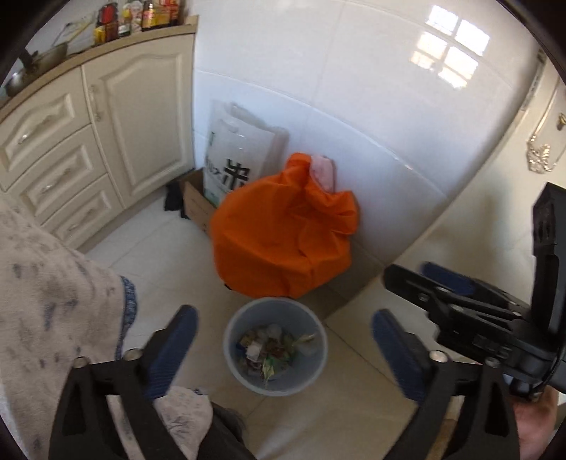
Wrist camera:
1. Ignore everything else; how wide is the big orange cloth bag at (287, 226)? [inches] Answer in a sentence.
The width across the big orange cloth bag at (287, 226) works out to 15.3 inches.
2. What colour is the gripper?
The gripper is black.
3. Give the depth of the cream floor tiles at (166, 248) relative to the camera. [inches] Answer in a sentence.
Measured from the camera, the cream floor tiles at (166, 248) is 33.1 inches away.
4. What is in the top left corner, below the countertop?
It is a set of cream cabinets with drawers.
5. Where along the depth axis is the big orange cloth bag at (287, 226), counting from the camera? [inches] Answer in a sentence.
In this image, the depth of the big orange cloth bag at (287, 226) is roughly 21.5 inches.
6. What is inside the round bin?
There is some mixed waste in the round bin.
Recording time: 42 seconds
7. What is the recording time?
The recording time is 42 seconds.
